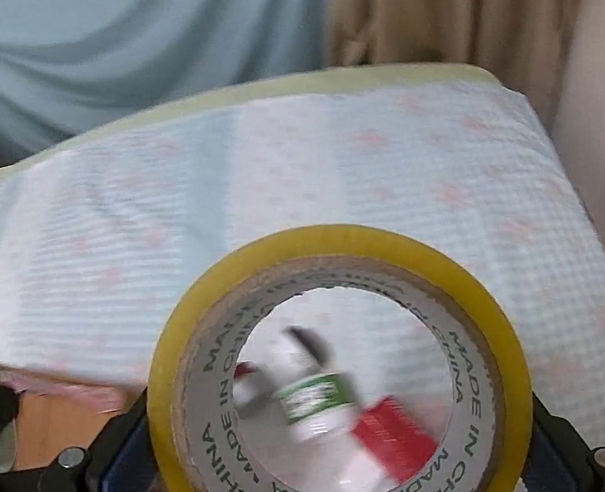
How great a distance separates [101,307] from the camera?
525mm

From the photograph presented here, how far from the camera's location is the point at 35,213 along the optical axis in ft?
2.233

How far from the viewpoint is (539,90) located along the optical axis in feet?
2.190

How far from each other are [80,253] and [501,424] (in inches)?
26.51

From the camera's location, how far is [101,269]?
56.3 centimetres

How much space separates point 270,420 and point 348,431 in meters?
0.089

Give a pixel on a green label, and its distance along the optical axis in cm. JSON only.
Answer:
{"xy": [314, 402], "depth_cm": 37.4}

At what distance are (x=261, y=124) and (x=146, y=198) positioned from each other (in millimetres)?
239

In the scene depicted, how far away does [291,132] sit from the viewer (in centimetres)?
63.5

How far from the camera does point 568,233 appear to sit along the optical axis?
0.451 m

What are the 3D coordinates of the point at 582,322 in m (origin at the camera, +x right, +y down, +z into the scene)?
(0.352, 0.094, 0.384)

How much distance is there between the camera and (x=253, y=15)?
806mm

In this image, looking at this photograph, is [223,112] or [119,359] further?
[223,112]

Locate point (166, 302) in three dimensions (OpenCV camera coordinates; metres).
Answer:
(-0.191, 0.076, 0.508)

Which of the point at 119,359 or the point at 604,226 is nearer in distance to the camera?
the point at 119,359

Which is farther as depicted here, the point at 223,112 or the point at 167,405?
the point at 223,112

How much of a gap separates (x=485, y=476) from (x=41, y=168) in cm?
100.3

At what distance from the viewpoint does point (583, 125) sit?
1.977ft
